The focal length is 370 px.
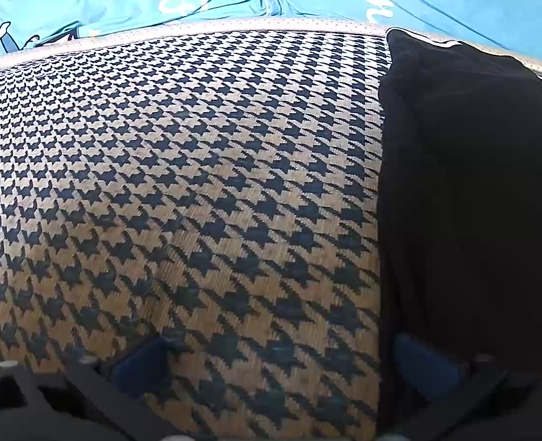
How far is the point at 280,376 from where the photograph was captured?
5.31 inches

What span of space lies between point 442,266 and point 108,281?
0.540 feet

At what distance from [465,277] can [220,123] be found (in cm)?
21.3

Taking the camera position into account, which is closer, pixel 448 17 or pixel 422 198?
pixel 422 198

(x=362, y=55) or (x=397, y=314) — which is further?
(x=362, y=55)

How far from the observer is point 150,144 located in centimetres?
27.2

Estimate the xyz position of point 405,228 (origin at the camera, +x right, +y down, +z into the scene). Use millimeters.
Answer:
(67, 3, 173)

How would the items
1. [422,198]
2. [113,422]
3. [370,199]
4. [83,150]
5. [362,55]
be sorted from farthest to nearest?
[362,55] > [83,150] > [370,199] > [422,198] > [113,422]

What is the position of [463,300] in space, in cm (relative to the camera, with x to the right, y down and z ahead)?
(8.5, 3.4, 14.1)

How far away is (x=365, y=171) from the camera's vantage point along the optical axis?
0.231m

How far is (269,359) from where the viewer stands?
140 millimetres

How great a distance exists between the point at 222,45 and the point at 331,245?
0.335 metres

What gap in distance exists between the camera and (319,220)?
7.81 inches

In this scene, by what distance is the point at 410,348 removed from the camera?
114 millimetres

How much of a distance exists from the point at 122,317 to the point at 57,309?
0.132 feet

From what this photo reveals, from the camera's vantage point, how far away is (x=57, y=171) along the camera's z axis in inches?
9.97

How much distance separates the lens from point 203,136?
0.894 feet

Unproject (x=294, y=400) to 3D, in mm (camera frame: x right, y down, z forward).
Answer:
(9, 69, 128)

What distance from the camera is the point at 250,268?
0.174 m

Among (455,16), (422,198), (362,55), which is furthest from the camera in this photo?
(455,16)

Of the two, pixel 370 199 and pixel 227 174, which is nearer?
pixel 370 199

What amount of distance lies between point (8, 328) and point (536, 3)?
705 millimetres

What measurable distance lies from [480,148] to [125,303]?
231 mm
